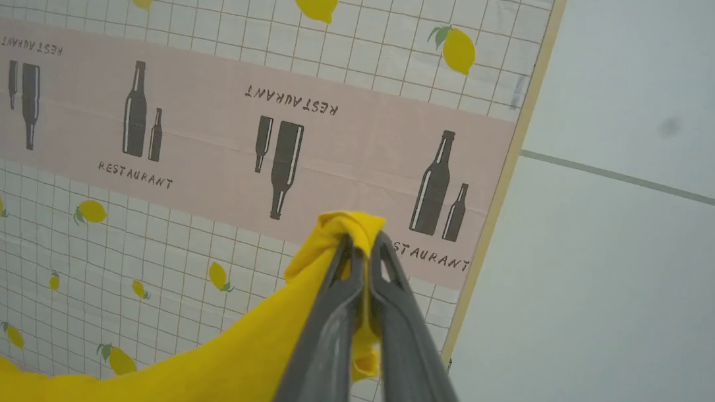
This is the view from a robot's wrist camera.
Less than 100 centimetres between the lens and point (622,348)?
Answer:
Yes.
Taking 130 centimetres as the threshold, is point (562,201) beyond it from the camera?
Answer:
No.
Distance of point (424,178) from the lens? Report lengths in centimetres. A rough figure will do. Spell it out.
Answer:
Fifty-six centimetres.
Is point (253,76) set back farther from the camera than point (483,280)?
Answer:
No.
